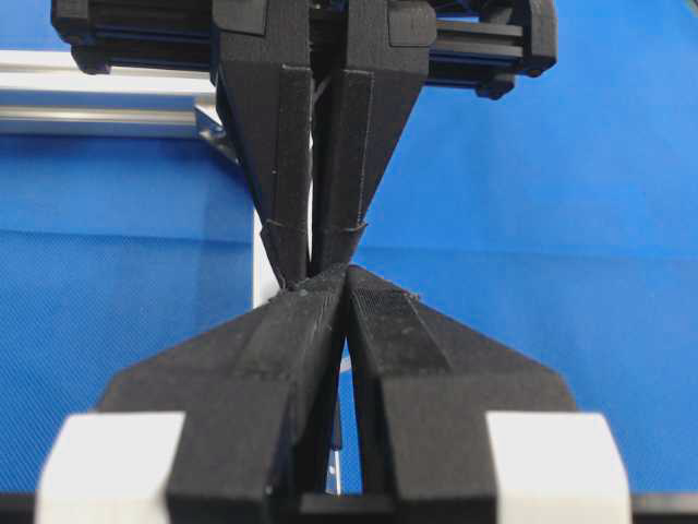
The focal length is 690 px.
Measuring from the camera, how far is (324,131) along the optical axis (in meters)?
0.198

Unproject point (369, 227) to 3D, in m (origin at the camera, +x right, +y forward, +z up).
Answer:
(0.015, 0.325, 0.014)

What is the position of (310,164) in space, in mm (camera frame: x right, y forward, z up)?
(-7, 192, 26)

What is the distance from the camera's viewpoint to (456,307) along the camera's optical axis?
30.0cm

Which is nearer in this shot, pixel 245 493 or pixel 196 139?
pixel 245 493

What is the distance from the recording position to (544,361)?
287 mm

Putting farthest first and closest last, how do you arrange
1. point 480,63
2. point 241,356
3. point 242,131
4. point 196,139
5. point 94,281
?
1. point 196,139
2. point 94,281
3. point 480,63
4. point 242,131
5. point 241,356

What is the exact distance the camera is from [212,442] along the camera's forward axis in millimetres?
65

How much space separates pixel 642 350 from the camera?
0.967ft

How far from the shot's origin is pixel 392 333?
0.319 feet

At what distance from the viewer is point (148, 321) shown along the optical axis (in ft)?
0.918

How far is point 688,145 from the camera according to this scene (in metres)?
0.391

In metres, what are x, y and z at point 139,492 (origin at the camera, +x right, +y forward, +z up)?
(-0.017, 0.060, -0.021)

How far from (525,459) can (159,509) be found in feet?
0.109

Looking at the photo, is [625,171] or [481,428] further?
[625,171]

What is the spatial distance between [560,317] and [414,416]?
9.83 inches

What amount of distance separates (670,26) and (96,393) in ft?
1.444

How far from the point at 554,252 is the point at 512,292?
0.115 ft

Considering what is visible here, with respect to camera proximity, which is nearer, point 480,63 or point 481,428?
point 481,428

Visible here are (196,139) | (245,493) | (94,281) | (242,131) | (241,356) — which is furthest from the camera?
(196,139)

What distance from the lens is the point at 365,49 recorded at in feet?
0.592

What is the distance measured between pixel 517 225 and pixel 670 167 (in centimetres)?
10.8

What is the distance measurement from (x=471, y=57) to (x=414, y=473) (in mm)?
168
